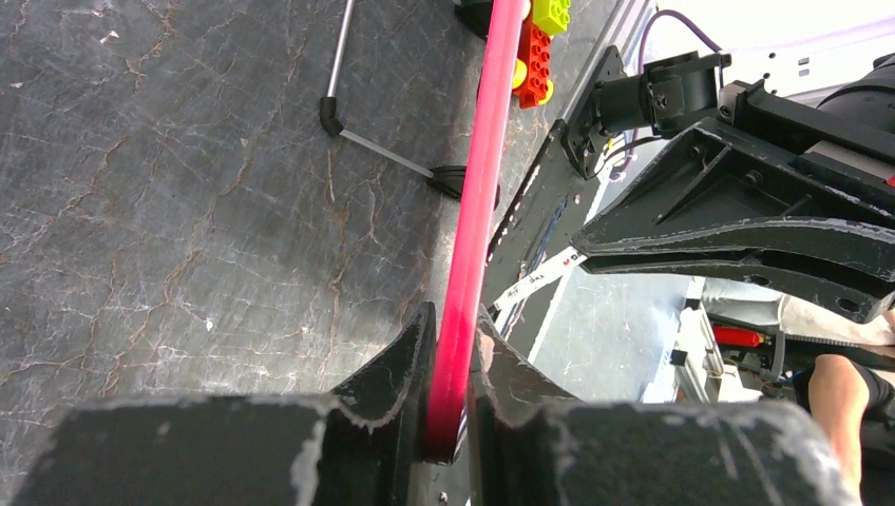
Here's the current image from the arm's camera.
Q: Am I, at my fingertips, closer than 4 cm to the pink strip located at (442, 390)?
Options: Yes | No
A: No
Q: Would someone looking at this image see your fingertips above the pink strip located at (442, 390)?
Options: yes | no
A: yes
